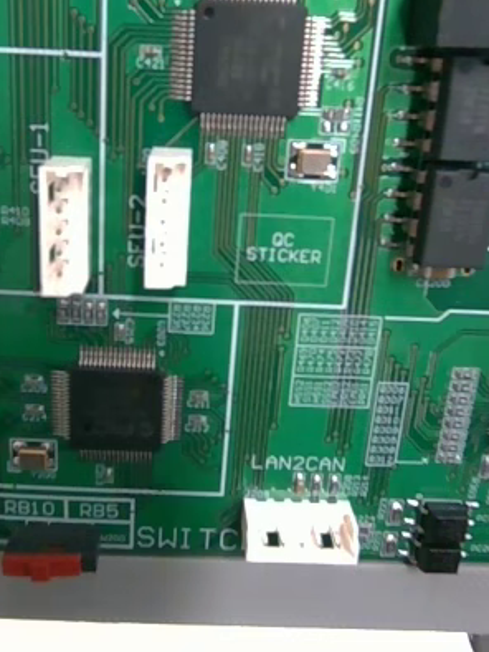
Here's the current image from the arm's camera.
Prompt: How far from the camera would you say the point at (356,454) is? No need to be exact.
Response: Its depth is about 7 cm.

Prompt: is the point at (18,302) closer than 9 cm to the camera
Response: yes

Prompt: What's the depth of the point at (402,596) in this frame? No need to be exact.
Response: I'd estimate 8 cm.

